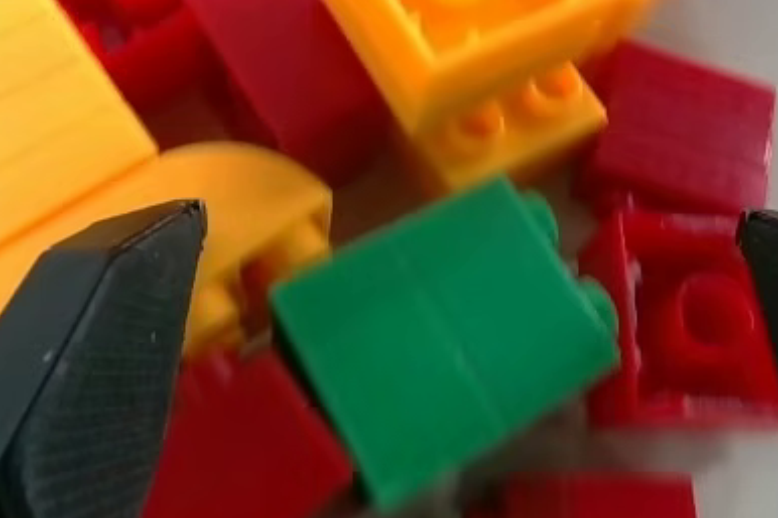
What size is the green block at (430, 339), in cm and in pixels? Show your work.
Physical size ~ 3.9 cm
Edge pixels: (321, 405), (561, 261)
Size in pixels = sqrt((561 - 321)**2 + (405 - 261)**2) = 280 px
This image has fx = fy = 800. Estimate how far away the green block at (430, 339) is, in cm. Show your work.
Depth = focal length * physical size / size in pixels = 800 * 3.9 / 280 = 11.1 cm
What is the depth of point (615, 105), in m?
0.134
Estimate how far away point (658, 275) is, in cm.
12.9
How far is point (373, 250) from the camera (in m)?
0.111
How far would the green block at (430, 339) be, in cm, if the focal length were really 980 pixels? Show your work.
Depth = focal length * physical size / size in pixels = 980 * 3.9 / 280 = 13.7 cm
